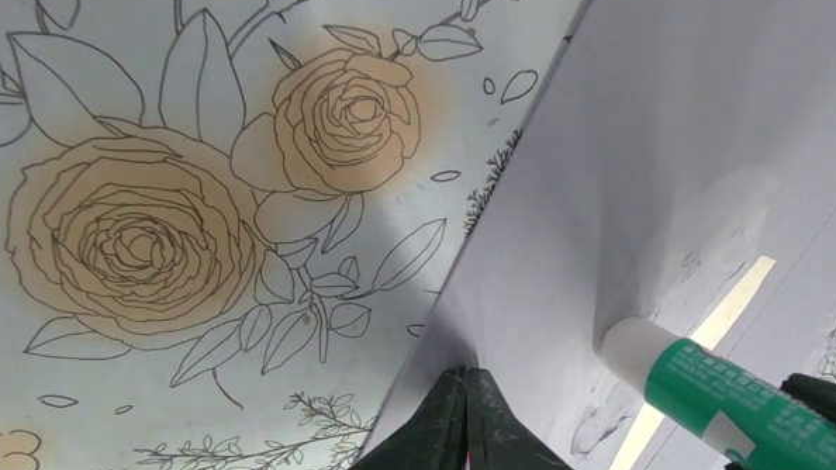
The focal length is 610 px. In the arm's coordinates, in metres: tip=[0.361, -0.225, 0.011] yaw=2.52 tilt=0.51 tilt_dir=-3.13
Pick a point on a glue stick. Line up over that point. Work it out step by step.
Glue stick: pixel (769, 434)
Spot straight below the gripper: (463, 370)
Gap right in the picture ~ 0.046 m
Gap up in the picture ~ 0.006 m (measured in the arm's xy plane; from this camera angle, the point appears below the landing spot)
Picture right, in the arm's axes = (cos(yaw), sin(yaw)) = (cos(2.52), sin(2.52)) = (-0.813, 0.582)
Picture up, in the arm's axes = (-sin(yaw), cos(yaw)) = (-0.582, -0.813)
Move = gap right * picture right + gap up * picture up = 0.046 * (-0.813, 0.582) + 0.006 * (-0.582, -0.813) = (-0.041, 0.022) m
Target = tip + move = (0.361, -0.225) + (-0.041, 0.022) = (0.320, -0.203) m
Length of the move = sqrt((-0.041)**2 + 0.022**2) = 0.047 m
Already lined up (within 0.02 m)? 0.047 >= 0.02, so no
